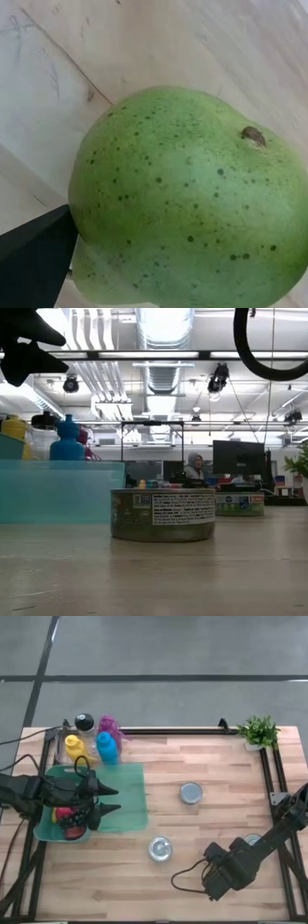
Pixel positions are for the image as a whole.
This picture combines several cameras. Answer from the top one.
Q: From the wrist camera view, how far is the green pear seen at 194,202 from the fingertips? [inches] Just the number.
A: 1.3
